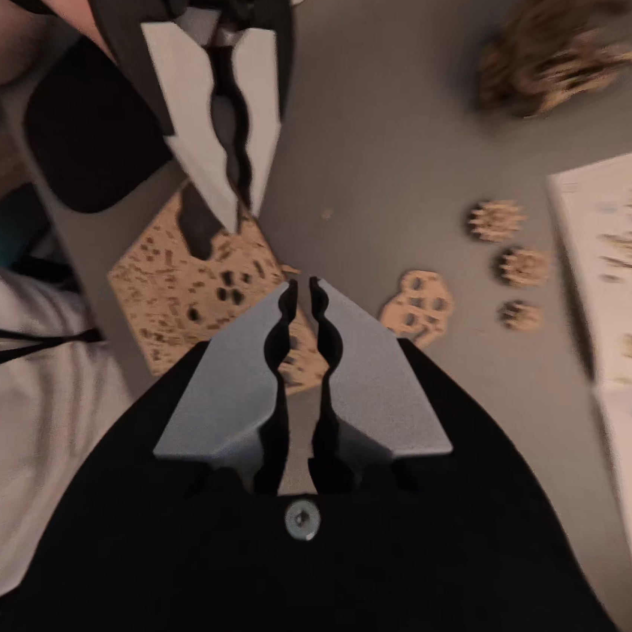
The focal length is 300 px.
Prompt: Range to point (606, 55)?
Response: 17.2cm.

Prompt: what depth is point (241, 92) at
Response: 15.3cm.

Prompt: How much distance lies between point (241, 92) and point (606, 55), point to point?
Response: 20.6cm.

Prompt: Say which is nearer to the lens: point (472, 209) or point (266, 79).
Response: Point (266, 79).

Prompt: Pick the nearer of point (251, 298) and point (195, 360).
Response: Point (195, 360).

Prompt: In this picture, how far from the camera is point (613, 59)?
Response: 17.4cm.

